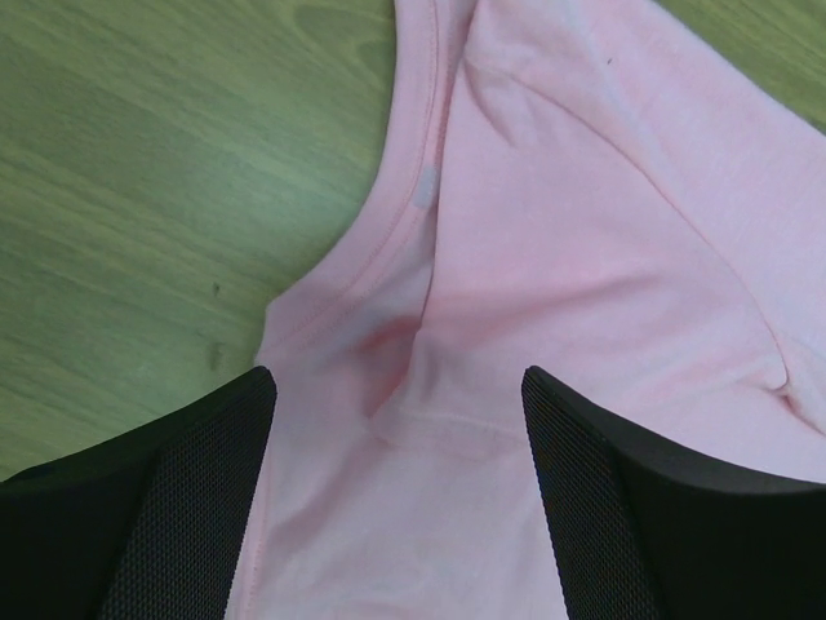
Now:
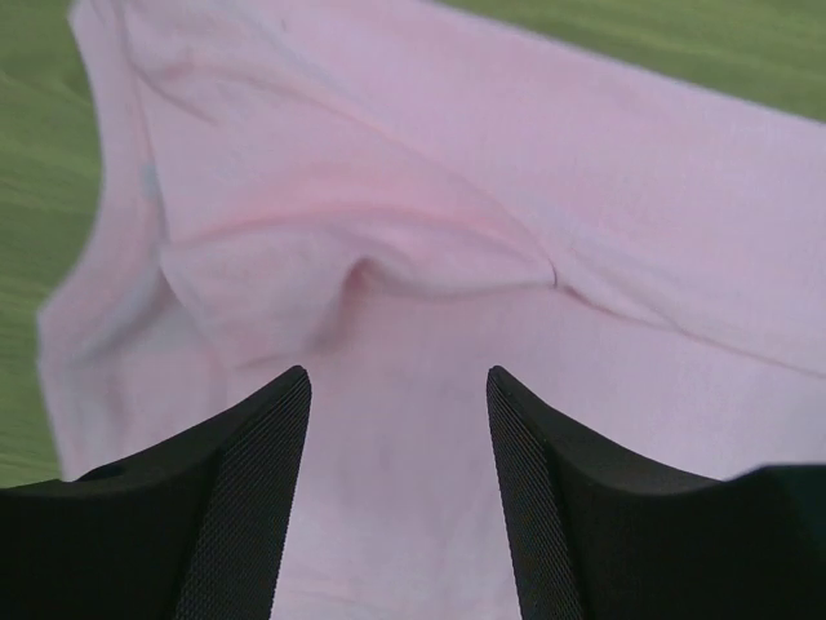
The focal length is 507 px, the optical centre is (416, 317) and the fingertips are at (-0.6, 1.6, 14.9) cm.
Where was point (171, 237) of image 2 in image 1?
[435, 258]
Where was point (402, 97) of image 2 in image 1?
[698, 165]
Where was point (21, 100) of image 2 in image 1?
[308, 58]
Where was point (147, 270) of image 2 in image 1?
[390, 292]
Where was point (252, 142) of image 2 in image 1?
[545, 176]
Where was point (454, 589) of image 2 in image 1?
out of view
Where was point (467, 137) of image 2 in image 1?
[745, 223]
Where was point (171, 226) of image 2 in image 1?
[439, 246]
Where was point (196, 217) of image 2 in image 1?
[466, 245]
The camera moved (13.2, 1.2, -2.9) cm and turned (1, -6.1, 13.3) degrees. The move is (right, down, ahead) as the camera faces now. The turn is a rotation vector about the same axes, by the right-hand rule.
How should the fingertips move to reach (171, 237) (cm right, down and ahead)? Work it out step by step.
In image 1: (435, 258)
Lens distortion: small
With the camera's turn undone = (435, 258) rotated by (-1, 6.1, -13.3) degrees = (476, 257)
Shift in x = 476 - 171 = 305 px
Pixels from centre = 476 - 416 = 60 px
Depth = (focal length · move right - pixels from centre · move ahead) / shift = (507 · 13.2 - 60 · (-2.9)) / 305 = (6692.4 - (-174)) / 305 = 6866.4 / 305 = 22.5 cm
Right of the camera = (x - centre x) · depth / focal length = (171 - 416) · 22.5 / 507 = -10.9 cm
Down from the camera = (y - centre y) · depth / focal length = (237 - 317) · 22.5 / 507 = -3.6 cm
From the fingertips = (right, down, depth) - fingertips = (-10.9, -3.6, 22.5) - (-0.6, 1.6, 14.9) = (-10.3, -5.2, 7.6) cm
Between the fingers? no
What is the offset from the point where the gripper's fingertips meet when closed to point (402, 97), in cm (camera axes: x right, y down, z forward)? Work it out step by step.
In image 1: (698, 165)
Lens distortion: small
With the camera's turn undone = (698, 165) rotated by (-1, 6.1, -13.3) degrees = (725, 95)
Shift in x = 725 - 402 = 323 px
Pixels from centre = 725 - 416 = 309 px
Depth = (focal length · move right - pixels from centre · move ahead) / shift = (507 · 13.2 - 309 · (-2.9)) / 323 = (6692.4 - (-896.1)) / 323 = 7588.5 / 323 = 23.5 cm
Right of the camera = (x - centre x) · depth / focal length = (402 - 416) · 23.5 / 507 = -0.6 cm
Down from the camera = (y - centre y) · depth / focal length = (97 - 317) · 23.5 / 507 = -10.2 cm
From the fingertips = (right, down, depth) - fingertips = (-0.6, -10.2, 23.5) - (-0.6, 1.6, 14.9) = (0.0, -11.8, 8.6) cm
Between the fingers? no
